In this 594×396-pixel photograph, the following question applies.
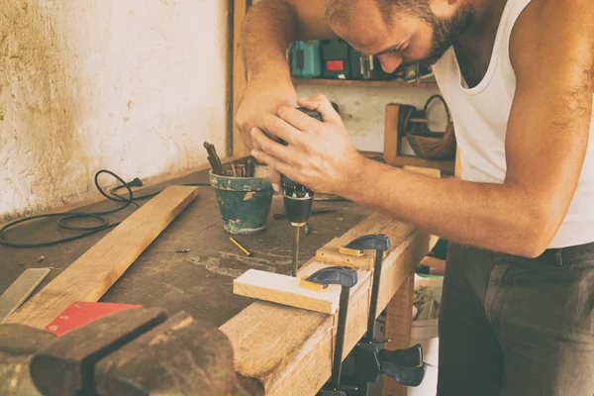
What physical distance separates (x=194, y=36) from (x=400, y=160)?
1321mm

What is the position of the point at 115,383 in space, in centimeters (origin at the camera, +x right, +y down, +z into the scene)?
(-13, 14, 38)

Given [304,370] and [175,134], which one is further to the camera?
[175,134]

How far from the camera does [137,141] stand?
6.57ft

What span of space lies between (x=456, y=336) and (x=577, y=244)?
48cm

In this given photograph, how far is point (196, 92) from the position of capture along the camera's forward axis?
2.38 meters

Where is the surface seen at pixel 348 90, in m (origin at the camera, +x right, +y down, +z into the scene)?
(0.33, -0.68, 3.27)

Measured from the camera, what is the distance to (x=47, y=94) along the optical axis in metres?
1.58

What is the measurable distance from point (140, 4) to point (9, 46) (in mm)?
630

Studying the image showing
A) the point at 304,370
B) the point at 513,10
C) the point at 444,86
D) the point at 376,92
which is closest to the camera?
the point at 304,370

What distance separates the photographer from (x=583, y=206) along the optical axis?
3.68 ft

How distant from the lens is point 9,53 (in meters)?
1.44

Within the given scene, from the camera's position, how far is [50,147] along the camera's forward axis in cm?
161

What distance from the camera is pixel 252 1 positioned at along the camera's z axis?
2584mm

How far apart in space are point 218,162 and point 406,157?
1702 millimetres

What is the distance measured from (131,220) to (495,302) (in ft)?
3.12

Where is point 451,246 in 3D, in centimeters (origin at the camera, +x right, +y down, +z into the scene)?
(45, 14, 151)

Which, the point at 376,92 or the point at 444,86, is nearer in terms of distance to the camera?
the point at 444,86

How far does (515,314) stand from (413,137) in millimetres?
1709

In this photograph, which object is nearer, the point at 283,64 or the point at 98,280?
the point at 98,280

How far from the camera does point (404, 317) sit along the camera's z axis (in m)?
1.61

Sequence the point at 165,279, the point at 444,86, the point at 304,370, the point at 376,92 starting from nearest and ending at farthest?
the point at 304,370
the point at 165,279
the point at 444,86
the point at 376,92

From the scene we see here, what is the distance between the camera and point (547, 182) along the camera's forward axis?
2.73 ft
